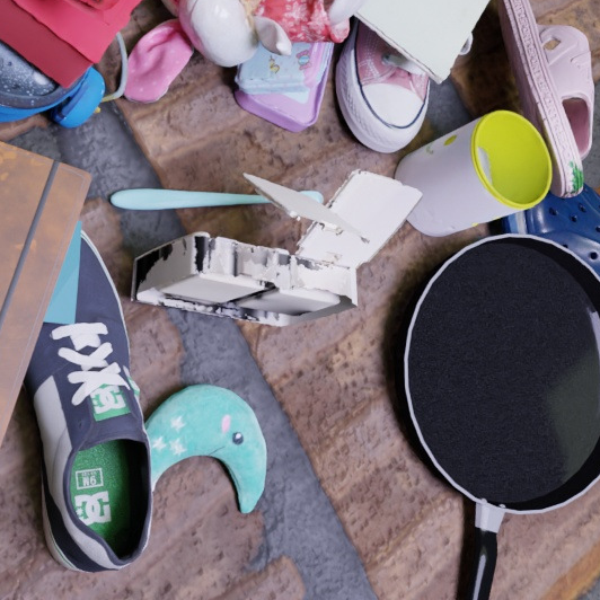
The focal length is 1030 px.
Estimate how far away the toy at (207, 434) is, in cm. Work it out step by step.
Edge pixels: (239, 396), (239, 511)
Actual span parallel to the image plane: about 8.1 cm
Apparent span = 511 - 396 = 115 px
Distance = focal length * actual span / apparent span = 1030 * 8.1 / 115 = 72.5 cm
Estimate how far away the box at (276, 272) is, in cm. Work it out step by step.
Edge pixels: (131, 297), (420, 194)
Actual span parallel to the image plane: about 21.0 cm
Apparent span = sqrt((420 - 131)^2 + (297 - 194)^2) = 307 px
Distance = focal length * actual span / apparent span = 1030 * 21.0 / 307 = 70.5 cm
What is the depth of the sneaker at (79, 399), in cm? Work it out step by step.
Edge pixels: (77, 227), (120, 569)
Actual span parallel to the image plane: about 22.4 cm
Apparent span = sqrt((120 - 77)^2 + (569 - 227)^2) = 345 px
Distance = focal length * actual span / apparent span = 1030 * 22.4 / 345 = 66.9 cm
